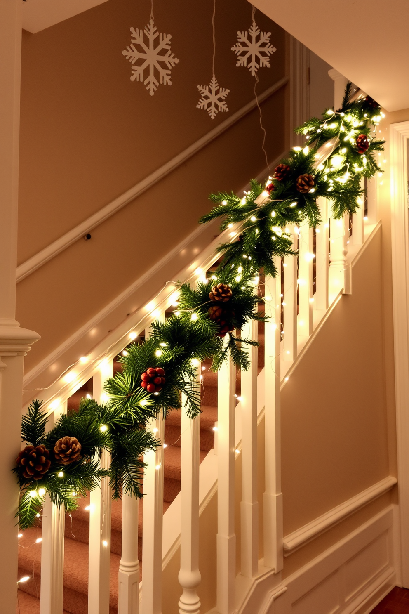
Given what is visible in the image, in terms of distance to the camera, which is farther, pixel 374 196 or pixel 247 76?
pixel 247 76

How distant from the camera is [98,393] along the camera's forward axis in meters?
1.40

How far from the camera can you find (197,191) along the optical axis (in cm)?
379

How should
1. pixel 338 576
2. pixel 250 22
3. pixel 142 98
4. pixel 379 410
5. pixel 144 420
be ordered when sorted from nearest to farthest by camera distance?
pixel 144 420, pixel 338 576, pixel 379 410, pixel 142 98, pixel 250 22

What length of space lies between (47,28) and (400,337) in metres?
2.63

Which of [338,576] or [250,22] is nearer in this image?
[338,576]

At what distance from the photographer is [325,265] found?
7.93 ft

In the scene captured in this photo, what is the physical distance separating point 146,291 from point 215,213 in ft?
4.85

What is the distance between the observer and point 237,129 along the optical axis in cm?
411

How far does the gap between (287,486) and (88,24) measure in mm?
2805

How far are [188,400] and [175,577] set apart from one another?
65 cm

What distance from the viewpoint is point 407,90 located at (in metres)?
2.46

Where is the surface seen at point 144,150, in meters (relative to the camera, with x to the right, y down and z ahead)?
(-0.40, -1.04, 3.39)

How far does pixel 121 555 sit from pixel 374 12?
2180mm

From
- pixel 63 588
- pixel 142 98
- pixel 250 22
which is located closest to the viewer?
pixel 63 588

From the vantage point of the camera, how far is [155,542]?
1.48m

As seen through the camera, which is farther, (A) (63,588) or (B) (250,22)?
(B) (250,22)

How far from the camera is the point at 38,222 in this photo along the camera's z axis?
9.20 feet

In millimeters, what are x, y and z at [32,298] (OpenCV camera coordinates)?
(-938, -48, 2777)

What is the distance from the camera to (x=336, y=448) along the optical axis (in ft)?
7.97

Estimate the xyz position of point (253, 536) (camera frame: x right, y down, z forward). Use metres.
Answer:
(0.18, 0.83, 1.85)

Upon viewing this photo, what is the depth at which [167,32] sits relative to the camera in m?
3.52

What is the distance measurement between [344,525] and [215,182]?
2569mm
